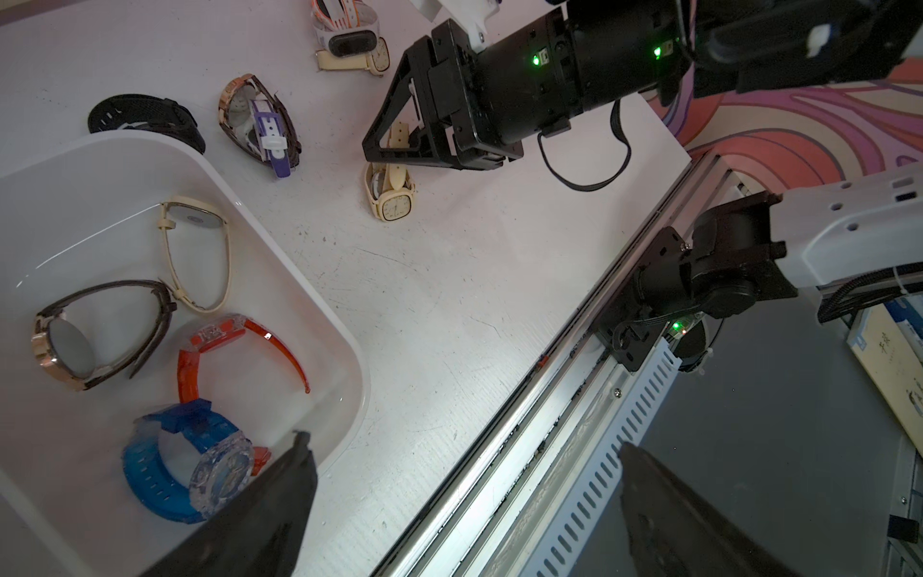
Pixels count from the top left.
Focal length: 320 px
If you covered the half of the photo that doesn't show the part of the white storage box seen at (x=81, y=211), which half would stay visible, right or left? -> Left
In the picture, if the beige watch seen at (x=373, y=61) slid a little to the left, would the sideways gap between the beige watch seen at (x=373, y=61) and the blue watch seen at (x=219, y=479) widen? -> No
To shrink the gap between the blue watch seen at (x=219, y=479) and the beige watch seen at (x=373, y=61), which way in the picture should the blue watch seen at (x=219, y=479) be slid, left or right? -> Right
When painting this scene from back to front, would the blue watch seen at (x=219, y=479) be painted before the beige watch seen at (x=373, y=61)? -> No
